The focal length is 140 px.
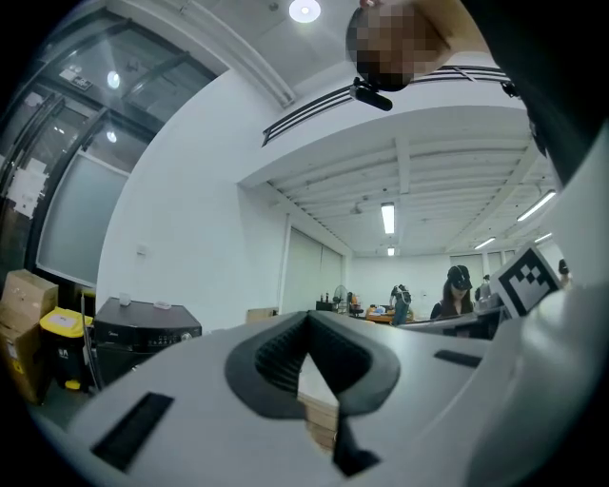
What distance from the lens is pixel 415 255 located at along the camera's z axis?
15.507 ft

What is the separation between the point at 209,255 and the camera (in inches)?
54.91

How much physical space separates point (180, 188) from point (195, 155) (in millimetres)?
449

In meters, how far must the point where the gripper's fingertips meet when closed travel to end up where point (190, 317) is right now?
1.035

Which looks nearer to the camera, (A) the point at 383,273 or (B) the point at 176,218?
(B) the point at 176,218

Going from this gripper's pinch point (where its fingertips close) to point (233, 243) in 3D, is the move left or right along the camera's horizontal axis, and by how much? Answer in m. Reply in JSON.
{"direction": "left", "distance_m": 0.918}

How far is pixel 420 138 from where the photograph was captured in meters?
1.059

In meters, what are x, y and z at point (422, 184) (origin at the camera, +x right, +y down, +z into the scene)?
(1.658, -0.833, 1.645)

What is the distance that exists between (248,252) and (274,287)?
0.744m

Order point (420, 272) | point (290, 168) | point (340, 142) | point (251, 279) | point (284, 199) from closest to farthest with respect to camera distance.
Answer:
point (340, 142), point (290, 168), point (251, 279), point (284, 199), point (420, 272)

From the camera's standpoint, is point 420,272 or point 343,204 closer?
point 343,204

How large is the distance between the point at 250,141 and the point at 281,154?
111.8 centimetres

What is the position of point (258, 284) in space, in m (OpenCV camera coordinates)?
(-0.697, 0.614, 1.951)

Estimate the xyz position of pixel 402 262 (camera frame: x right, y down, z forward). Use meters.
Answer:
(3.651, 0.807, 4.917)

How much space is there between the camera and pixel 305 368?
1.980 m

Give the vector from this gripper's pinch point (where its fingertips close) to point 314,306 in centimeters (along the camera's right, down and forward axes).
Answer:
(18.2, 161.7, 339.8)

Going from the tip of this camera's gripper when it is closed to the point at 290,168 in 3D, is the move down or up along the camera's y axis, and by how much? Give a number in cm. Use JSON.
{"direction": "up", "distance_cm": 85.4}

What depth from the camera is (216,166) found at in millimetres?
1465

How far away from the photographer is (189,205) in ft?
4.007

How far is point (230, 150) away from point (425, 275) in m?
6.594

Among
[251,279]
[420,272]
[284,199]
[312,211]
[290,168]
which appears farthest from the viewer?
[420,272]

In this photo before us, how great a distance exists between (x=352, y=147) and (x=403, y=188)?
3.232 feet

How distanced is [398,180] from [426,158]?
483 mm

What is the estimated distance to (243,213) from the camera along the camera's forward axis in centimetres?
180.7

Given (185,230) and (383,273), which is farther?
(383,273)

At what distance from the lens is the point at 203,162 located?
4.321 feet

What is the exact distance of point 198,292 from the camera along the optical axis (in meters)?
1.241
